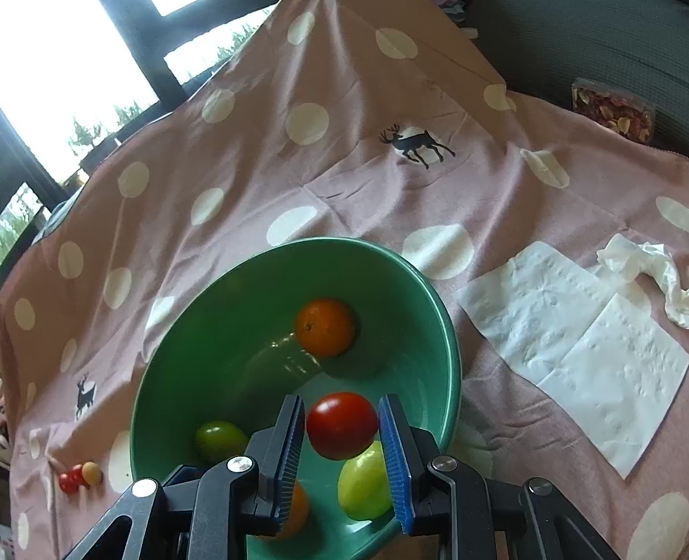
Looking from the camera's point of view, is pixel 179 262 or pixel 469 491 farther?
pixel 179 262

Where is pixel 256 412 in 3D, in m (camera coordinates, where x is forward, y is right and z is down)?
(0.219, -0.066, 0.097)

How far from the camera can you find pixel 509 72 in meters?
0.399

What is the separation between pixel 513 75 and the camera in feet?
1.300

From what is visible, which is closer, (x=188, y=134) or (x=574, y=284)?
(x=574, y=284)

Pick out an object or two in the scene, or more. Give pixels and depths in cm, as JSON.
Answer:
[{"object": "flat paper towel", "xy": [574, 348], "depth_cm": 17.1}, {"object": "yellow-green fruit", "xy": [364, 476], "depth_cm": 13.8}]

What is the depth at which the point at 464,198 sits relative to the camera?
12.42 inches

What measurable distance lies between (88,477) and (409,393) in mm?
351

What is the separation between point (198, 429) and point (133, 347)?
229mm

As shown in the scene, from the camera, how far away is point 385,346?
0.683ft

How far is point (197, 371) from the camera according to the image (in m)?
0.216

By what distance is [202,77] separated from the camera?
0.982 m

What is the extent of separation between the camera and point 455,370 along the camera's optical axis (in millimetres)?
115

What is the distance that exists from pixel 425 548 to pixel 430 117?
46.5 cm

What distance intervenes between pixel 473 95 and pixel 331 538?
1.750 ft

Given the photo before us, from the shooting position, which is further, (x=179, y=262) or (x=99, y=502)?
(x=179, y=262)

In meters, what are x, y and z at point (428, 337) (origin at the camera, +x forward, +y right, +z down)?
(0.164, 0.044, 0.030)

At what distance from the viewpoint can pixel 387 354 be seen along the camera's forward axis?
0.674 ft
